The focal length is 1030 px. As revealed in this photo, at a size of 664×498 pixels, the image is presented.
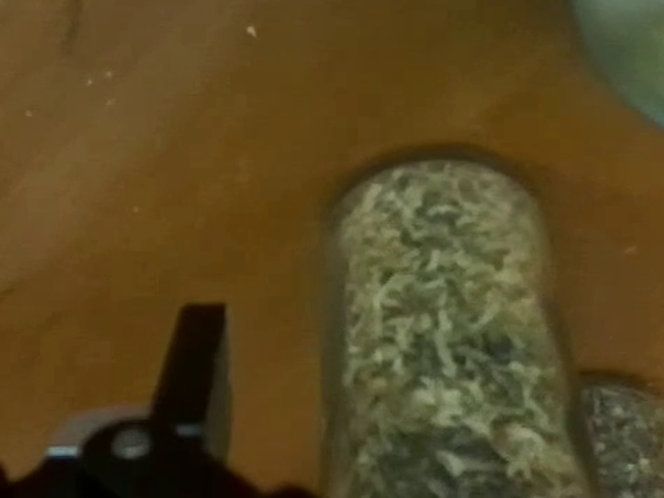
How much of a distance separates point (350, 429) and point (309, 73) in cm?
6.0

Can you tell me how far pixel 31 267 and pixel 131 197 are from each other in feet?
0.101

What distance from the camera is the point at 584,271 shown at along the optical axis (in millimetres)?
212

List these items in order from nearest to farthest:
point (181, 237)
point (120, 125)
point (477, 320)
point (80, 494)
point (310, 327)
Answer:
point (80, 494)
point (477, 320)
point (120, 125)
point (181, 237)
point (310, 327)

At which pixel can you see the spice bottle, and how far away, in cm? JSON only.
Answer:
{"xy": [437, 337], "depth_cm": 15.9}

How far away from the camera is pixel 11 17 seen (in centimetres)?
16.6

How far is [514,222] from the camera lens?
17.9cm

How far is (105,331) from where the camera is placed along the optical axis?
0.227 metres

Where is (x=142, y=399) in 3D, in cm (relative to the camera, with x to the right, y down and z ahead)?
(-4.5, 3.6, 24.5)

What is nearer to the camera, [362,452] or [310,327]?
[362,452]

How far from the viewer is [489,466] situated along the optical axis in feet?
0.472

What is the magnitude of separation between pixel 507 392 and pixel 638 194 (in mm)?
62

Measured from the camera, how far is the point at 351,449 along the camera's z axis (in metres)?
0.156

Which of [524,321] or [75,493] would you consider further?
[524,321]

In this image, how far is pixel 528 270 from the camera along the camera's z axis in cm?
17.3

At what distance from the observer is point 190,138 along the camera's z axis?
7.32 inches

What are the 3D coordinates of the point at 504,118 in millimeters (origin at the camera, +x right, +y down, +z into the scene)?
(31, -23, 182)
